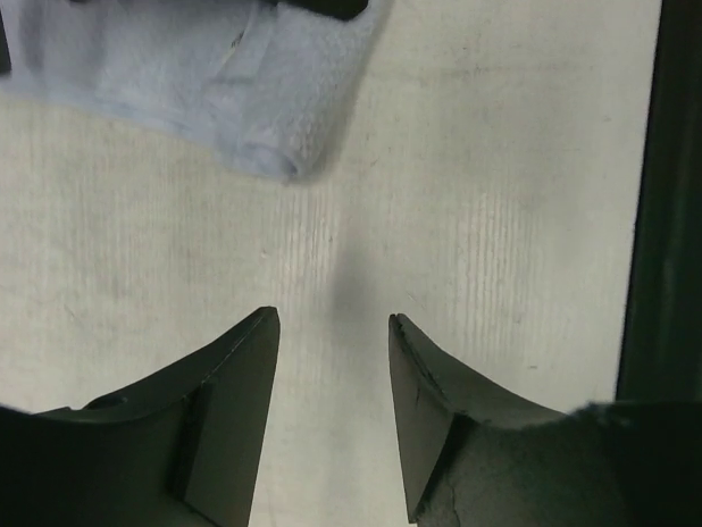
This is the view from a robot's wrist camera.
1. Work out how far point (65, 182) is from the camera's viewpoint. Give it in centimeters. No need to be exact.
Roughly 24 centimeters
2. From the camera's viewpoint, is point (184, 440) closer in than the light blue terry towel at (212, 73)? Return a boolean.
True
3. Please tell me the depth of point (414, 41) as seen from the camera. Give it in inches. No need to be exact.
Roughly 9 inches
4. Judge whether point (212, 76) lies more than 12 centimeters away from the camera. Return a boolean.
True
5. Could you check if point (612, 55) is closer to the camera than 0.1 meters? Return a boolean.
False
